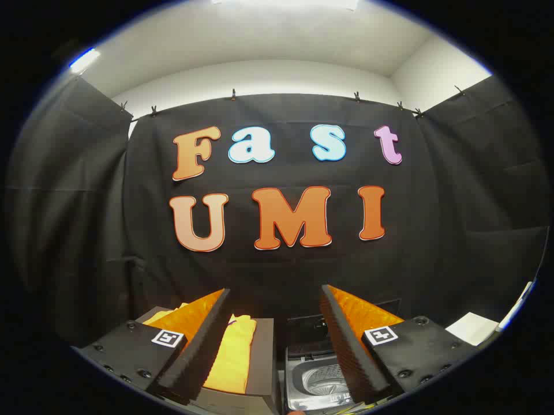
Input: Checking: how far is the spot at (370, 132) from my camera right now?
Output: 36.9 inches
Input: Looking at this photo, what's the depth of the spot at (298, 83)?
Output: 39.4 inches
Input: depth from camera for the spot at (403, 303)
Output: 33.5 inches
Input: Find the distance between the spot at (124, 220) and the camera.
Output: 26.9 inches
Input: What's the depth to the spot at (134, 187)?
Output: 29.9 inches
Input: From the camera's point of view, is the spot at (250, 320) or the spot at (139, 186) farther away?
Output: The spot at (139, 186)
